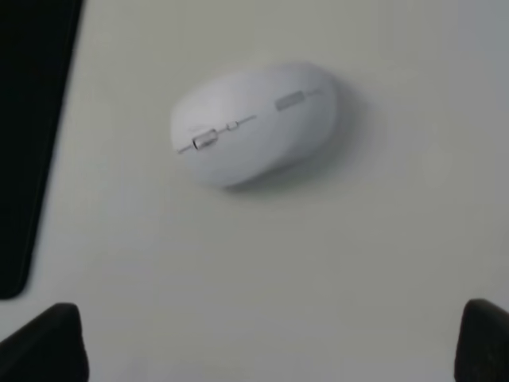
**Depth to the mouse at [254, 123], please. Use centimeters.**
27.1 cm

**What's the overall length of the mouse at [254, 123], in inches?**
4.1 in

